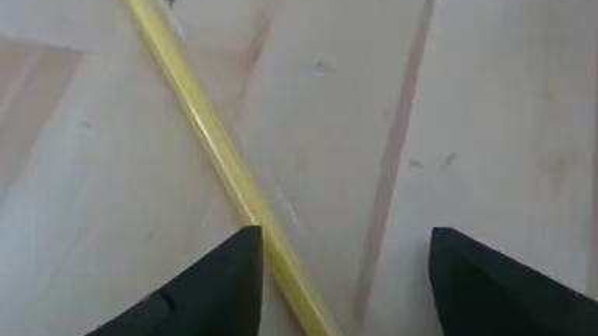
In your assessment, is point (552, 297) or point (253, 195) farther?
point (253, 195)

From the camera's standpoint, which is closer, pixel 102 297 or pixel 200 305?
pixel 200 305

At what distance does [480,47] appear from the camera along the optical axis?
129mm

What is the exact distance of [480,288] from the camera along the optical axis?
0.271 feet

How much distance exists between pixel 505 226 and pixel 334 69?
57 millimetres

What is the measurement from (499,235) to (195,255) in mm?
67

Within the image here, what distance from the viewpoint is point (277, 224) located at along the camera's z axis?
4.56 inches

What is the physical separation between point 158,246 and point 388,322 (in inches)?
2.13

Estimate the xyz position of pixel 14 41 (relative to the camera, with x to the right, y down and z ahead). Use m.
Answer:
(-0.085, -0.038, 0.151)

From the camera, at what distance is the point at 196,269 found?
8.3cm

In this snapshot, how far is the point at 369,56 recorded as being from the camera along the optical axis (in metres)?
0.132

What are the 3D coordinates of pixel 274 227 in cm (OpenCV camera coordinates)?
(-0.5, 1.4, 11.5)

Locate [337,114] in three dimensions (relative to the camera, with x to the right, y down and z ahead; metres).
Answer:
(0.009, -0.013, 0.126)

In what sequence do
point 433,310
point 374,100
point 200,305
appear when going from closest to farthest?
point 200,305, point 433,310, point 374,100

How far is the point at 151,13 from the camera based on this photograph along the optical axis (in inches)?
5.80

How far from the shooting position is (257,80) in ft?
0.437

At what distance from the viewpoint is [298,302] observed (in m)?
0.107

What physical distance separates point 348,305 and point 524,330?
4.3 centimetres

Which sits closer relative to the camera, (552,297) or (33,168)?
(552,297)

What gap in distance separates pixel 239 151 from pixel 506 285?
0.070m

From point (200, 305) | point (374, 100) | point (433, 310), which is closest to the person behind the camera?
point (200, 305)

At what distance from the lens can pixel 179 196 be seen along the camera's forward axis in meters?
0.121

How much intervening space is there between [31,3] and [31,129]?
0.047 meters
